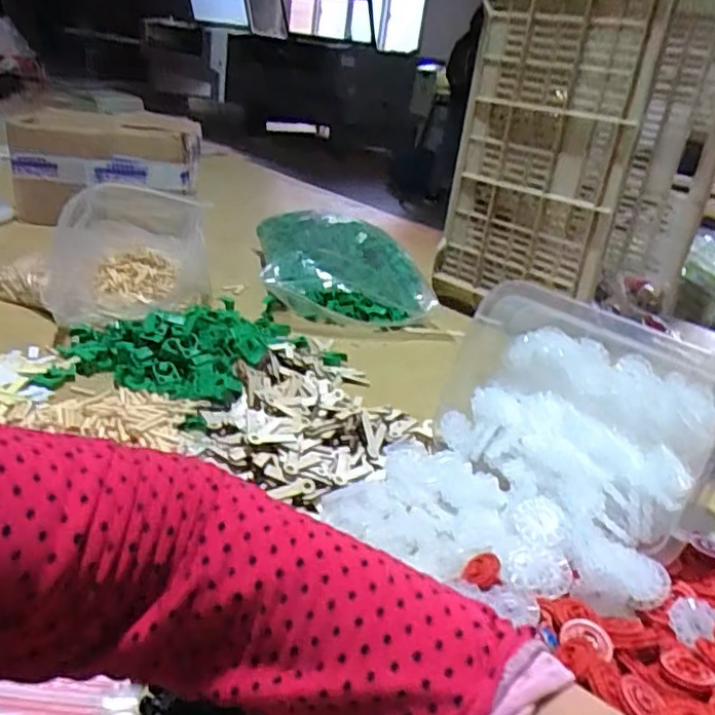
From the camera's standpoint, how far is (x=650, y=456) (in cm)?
52.4

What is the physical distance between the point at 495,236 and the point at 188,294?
0.444m

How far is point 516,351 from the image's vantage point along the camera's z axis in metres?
0.617

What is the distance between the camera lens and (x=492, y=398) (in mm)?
612

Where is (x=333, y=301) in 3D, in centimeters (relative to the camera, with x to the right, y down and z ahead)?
(-3.4, -7.9, 91.2)

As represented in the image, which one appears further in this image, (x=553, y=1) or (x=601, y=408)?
(x=553, y=1)

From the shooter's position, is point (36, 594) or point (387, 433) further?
point (387, 433)

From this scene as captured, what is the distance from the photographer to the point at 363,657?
235 mm

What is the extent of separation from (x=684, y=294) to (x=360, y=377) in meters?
0.725

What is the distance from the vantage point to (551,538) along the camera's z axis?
49.7 centimetres

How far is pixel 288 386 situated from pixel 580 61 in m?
0.557

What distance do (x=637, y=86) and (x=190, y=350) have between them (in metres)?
0.606

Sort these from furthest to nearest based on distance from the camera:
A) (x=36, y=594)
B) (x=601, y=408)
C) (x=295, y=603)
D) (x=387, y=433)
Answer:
(x=387, y=433) > (x=601, y=408) > (x=295, y=603) > (x=36, y=594)

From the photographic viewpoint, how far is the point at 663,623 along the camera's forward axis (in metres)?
0.465

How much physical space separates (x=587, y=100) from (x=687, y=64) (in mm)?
286

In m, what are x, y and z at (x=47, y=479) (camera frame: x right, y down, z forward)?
(-0.110, 0.043, 0.229)

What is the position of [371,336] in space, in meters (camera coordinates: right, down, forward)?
(0.019, -0.029, 0.880)

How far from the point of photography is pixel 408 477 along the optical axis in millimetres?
577

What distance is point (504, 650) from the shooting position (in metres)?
0.238

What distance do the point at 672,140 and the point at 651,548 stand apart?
2.567 feet

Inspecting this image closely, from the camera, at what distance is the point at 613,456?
535 mm

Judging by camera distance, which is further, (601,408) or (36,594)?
(601,408)

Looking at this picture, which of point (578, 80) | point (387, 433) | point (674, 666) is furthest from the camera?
point (578, 80)
